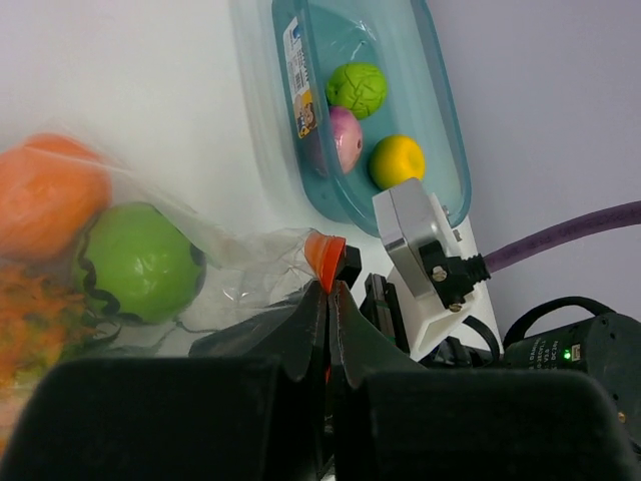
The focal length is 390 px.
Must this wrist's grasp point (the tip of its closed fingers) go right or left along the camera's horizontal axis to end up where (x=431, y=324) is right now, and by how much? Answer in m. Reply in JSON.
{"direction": "right", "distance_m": 0.047}

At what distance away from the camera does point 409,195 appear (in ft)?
0.563

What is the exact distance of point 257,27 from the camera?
0.450 metres

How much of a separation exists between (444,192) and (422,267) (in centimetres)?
38.9

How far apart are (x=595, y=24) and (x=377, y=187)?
37.4cm

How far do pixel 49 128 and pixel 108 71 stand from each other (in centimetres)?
7.4

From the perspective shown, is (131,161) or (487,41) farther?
(487,41)

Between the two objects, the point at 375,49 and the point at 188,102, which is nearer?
the point at 188,102

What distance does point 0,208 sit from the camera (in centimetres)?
22.0

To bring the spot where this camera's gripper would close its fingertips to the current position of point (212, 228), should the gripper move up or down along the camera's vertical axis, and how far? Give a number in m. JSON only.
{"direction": "up", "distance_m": 0.030}

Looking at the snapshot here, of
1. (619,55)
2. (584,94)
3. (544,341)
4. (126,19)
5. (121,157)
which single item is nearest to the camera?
(544,341)

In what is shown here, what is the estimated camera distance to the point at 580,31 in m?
0.541

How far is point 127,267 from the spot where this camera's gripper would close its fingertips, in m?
0.162

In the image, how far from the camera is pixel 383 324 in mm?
192

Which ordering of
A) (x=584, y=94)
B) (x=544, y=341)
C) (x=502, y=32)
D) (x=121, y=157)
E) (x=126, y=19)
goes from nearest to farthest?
(x=544, y=341) → (x=121, y=157) → (x=126, y=19) → (x=584, y=94) → (x=502, y=32)

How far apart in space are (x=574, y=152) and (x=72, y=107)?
2.041 feet

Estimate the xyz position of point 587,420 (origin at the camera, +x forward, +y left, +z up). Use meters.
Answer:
(0.031, -0.021, -0.014)

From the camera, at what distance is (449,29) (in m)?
0.680

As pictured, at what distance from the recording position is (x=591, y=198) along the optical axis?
558 mm

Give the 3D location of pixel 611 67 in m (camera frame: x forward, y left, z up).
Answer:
(0.521, -0.385, 0.233)

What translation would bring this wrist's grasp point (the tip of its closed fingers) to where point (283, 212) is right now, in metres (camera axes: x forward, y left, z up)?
(0.270, 0.046, 0.049)

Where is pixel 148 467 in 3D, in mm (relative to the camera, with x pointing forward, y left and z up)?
(29, 13, -17)

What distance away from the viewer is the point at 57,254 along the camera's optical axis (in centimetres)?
24.2

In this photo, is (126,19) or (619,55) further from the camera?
(619,55)

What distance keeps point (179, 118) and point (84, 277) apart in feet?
0.602

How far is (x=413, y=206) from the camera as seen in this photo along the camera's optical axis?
166 mm

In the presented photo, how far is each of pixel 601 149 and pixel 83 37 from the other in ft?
2.065
